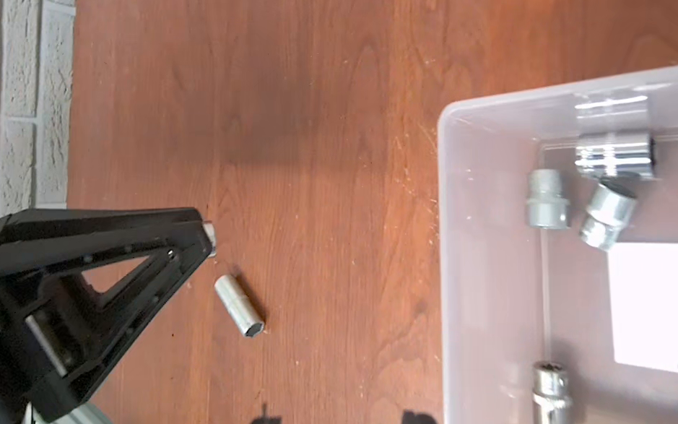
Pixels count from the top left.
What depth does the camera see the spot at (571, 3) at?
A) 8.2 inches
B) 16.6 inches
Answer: A
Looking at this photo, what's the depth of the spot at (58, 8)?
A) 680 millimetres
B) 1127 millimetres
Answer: A
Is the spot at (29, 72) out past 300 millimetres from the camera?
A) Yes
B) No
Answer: A
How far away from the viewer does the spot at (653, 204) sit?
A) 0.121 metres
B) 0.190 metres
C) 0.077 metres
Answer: B
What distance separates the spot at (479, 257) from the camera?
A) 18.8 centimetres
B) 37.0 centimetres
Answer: A
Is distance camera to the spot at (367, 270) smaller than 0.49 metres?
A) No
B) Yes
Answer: B
